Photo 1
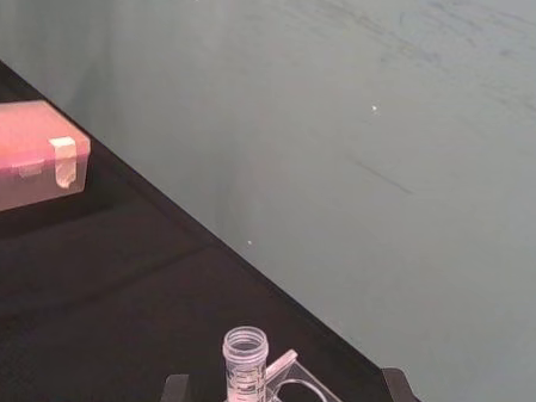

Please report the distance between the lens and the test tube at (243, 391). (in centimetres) approximately 19.0cm
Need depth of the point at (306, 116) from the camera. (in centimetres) approximately 75.8cm
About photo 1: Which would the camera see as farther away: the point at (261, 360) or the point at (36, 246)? the point at (36, 246)
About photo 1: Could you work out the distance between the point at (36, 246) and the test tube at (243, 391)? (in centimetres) approximately 24.7cm
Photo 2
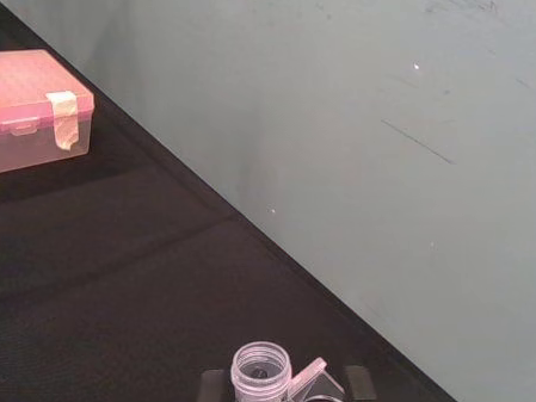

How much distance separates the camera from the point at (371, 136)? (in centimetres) approximately 68.2cm
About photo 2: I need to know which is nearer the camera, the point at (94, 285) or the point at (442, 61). the point at (94, 285)
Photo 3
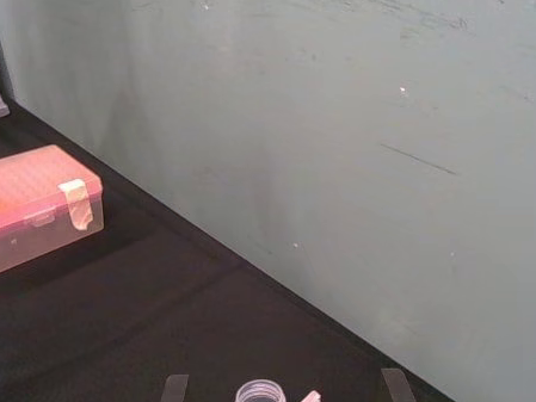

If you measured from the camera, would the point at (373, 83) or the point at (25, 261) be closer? the point at (25, 261)
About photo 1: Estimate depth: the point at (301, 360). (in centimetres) approximately 34.2cm
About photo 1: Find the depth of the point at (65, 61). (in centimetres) approximately 115.3cm
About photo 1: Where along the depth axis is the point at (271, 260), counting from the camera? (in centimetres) approximately 89.9cm
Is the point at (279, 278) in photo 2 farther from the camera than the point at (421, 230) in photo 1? no
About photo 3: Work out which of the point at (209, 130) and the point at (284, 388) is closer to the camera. the point at (284, 388)
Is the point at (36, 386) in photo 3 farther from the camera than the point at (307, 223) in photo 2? no
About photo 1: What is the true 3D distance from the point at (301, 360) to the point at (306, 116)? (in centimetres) approximately 48.8cm
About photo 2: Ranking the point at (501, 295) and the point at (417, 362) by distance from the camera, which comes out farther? the point at (417, 362)
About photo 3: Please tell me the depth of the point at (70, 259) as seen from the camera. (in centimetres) approximately 39.2cm
